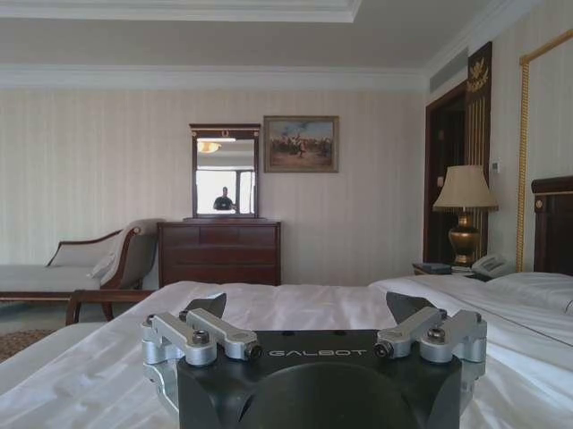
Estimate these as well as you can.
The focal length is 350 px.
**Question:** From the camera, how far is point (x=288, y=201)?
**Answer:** 378cm

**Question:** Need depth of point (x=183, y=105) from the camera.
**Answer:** 370cm

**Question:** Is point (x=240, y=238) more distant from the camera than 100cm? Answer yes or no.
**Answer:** yes

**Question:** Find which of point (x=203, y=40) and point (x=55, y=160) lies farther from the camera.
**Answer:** point (x=55, y=160)

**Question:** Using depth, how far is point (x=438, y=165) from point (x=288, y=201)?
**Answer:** 160cm

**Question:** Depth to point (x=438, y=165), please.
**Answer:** 364cm

